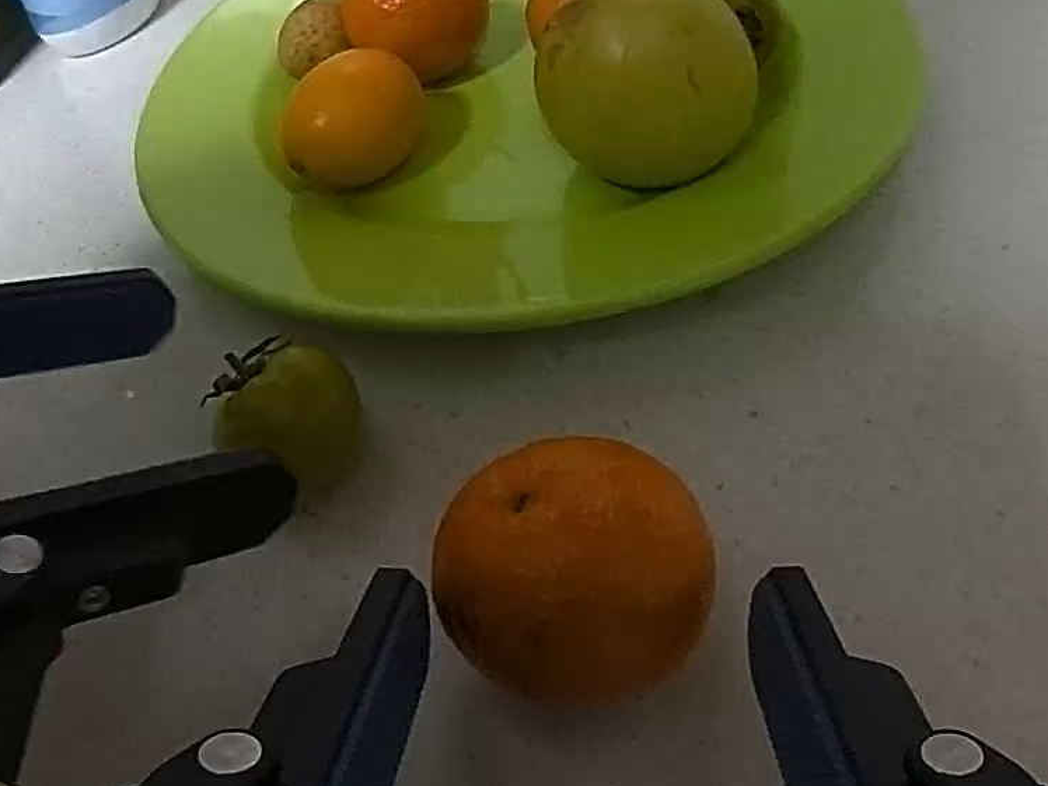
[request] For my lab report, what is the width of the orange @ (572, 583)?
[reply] About 4.0 cm
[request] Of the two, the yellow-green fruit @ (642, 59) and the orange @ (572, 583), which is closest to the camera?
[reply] The orange
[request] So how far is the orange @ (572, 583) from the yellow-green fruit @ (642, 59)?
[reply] About 10.6 cm
